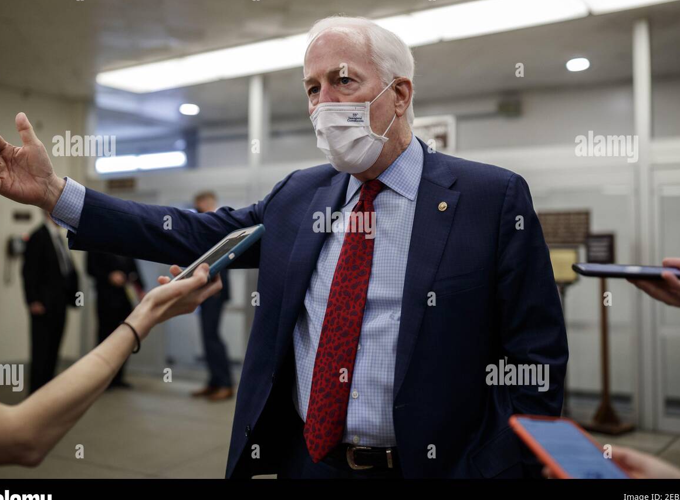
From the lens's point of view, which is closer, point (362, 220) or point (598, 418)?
point (362, 220)

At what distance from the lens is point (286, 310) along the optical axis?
1.54 m

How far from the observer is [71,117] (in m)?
8.61

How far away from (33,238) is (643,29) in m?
6.06

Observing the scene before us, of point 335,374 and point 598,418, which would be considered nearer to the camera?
point 335,374

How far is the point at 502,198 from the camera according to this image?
4.90 feet

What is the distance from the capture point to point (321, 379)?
1.46 meters

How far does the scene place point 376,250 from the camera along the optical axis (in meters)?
1.55

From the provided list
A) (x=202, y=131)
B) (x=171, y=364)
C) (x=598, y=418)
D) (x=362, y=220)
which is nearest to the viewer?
(x=362, y=220)

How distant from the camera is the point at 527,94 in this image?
709cm

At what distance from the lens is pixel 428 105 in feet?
24.9

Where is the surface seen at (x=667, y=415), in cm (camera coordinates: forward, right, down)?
(518, 283, 142)

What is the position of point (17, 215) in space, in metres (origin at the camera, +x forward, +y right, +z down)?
(8.10, -4.30, -0.46)

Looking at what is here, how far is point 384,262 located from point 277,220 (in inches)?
14.4

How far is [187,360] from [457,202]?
6.74 metres

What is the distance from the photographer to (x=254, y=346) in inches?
63.4

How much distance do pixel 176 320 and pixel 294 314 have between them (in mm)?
6633

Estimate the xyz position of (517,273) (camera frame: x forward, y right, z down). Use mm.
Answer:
(1429, 420, 55)

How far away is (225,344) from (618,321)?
4.29 metres
